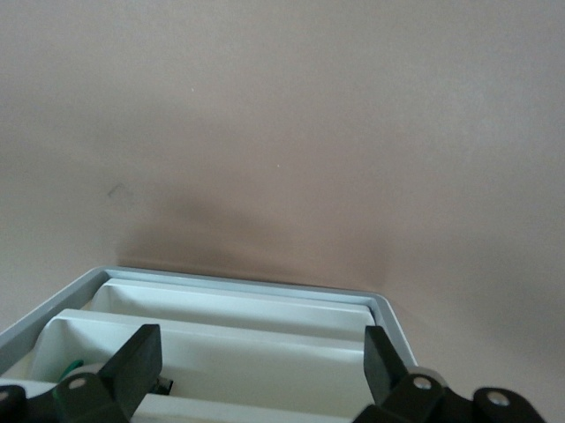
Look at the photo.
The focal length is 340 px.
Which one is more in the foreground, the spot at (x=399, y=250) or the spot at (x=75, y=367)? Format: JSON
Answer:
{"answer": "spot at (x=75, y=367)"}
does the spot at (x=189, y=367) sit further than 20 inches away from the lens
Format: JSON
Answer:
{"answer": false}
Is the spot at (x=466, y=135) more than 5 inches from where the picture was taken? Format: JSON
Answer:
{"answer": true}
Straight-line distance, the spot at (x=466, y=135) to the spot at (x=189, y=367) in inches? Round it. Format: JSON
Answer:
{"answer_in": 11}
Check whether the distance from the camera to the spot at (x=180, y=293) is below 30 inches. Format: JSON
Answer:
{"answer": true}
